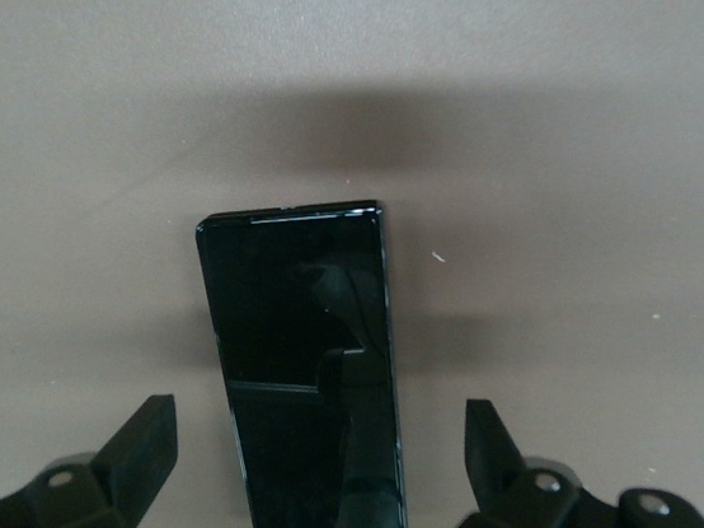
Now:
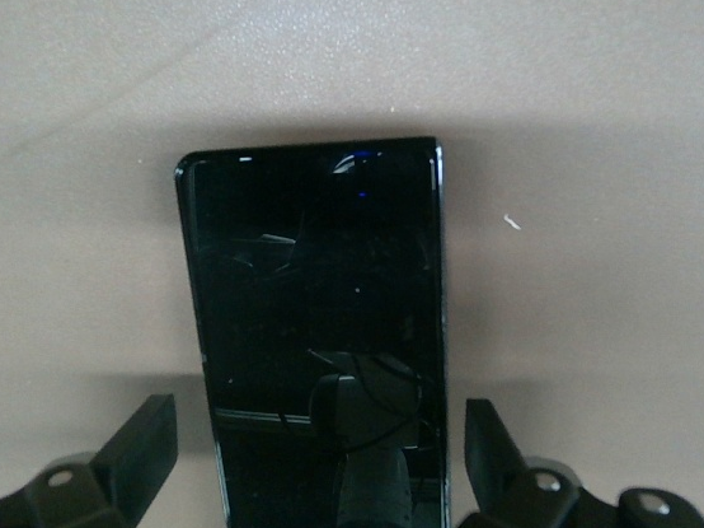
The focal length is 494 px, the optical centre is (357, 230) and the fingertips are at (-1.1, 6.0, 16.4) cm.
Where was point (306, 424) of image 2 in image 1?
[314, 393]
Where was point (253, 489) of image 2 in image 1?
[261, 448]
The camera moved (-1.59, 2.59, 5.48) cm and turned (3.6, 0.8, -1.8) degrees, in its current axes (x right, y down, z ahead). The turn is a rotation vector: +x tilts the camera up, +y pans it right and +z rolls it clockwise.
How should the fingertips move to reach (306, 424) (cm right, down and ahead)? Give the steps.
In image 1: (314, 393)
Lens distortion: small
Corrected for the turn = (314, 393) rotated by (-3.6, -0.8, 1.8) degrees = (300, 427)
Parallax in x = 300 - 306 = -6 px, too small to triangulate
Depth ≈ 14.4 cm
Right of the camera = (x - centre x) * depth / focal length = (306 - 357) * 14.4 / 494 = -1.5 cm
Down from the camera = (y - centre y) * depth / focal length = (424 - 230) * 14.4 / 494 = 5.7 cm
Offset = (right, down, depth) - fingertips = (-1.5, 5.7, 14.4) - (-1.1, 6.0, 16.4) = (-0.4, -0.3, -2.0) cm
If I closed now, would that point be between the fingertips? yes
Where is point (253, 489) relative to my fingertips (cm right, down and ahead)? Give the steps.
In image 1: (261, 448)
Lens distortion: small
Corrected for the turn = (261, 448) rotated by (-3.6, -0.8, 1.8) degrees = (243, 484)
Parallax in x = 243 - 253 = -10 px
Pixels from centre = 243 - 357 = -114 px
Depth = (focal length * move right - pixels from centre * move ahead) / parallax = (494 * (-1.59) - (-114) * 5.48) / (-10) = (-785.46 - (-624.72)) / (-10) = -160.74 / (-10) = 16.1 cm
Right of the camera = (x - centre x) * depth / focal length = (253 - 357) * 16.1 / 494 = -3.4 cm
Down from the camera = (y - centre y) * depth / focal length = (489 - 230) * 16.1 / 494 = 8.4 cm
Offset = (right, down, depth) - fingertips = (-3.4, 8.4, 16.1) - (-1.1, 6.0, 16.4) = (-2.3, 2.4, -0.3) cm
If I closed now, would that point be between the fingertips? no
